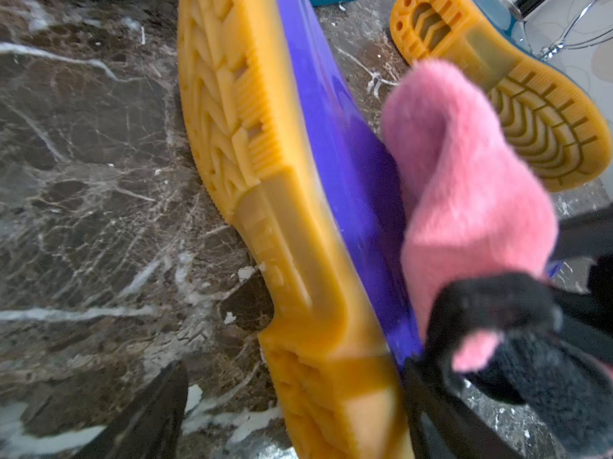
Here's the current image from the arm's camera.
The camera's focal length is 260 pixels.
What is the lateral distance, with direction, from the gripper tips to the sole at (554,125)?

Best guess: 22.9 centimetres right.

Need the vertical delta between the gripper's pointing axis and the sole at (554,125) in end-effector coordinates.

Target offset 6.3 centimetres up.

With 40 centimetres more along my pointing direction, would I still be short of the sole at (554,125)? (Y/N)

N

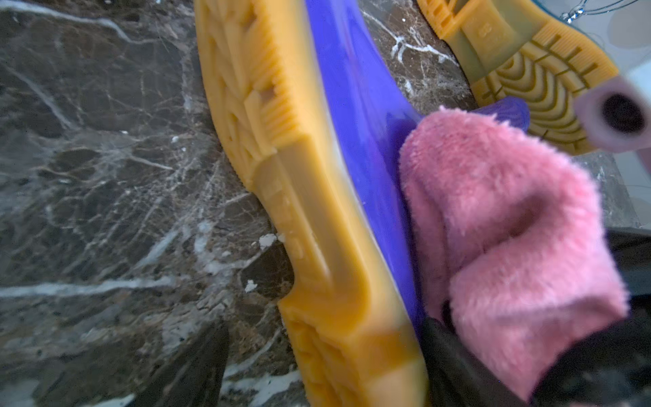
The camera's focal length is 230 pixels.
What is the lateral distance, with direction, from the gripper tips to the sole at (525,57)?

Best guess: 18.9 centimetres right.

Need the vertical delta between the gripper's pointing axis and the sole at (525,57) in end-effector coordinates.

Target offset 10.6 centimetres up.

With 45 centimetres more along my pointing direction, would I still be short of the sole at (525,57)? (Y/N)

N

